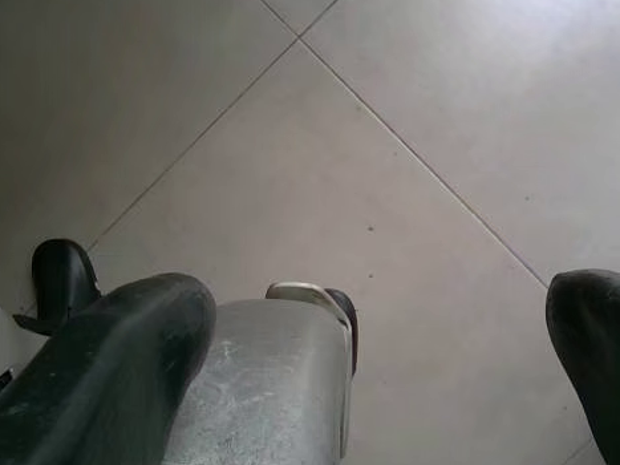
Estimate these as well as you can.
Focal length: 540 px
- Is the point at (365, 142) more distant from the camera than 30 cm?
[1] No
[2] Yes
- [2] Yes
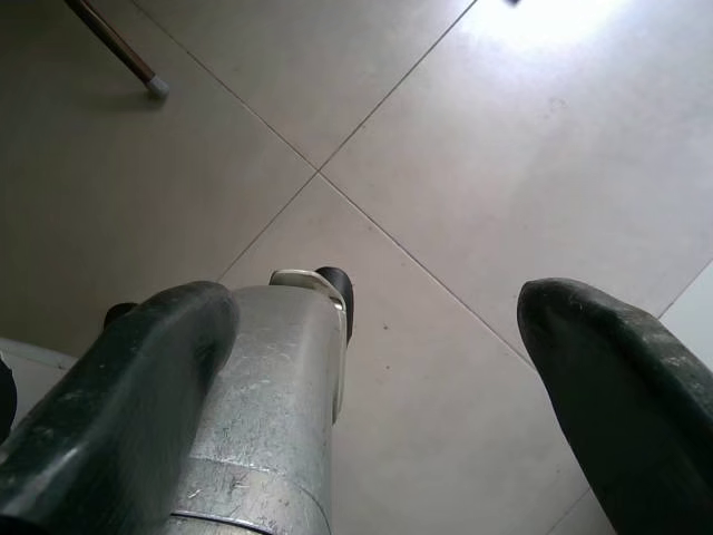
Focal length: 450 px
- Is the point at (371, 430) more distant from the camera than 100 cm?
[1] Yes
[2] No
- [2] No
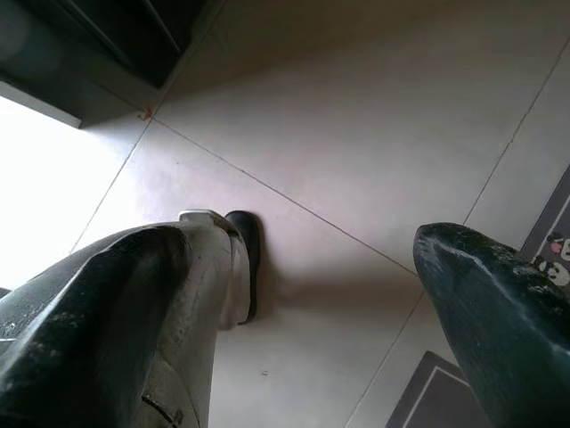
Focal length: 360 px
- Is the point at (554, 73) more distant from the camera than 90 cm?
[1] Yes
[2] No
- [2] No
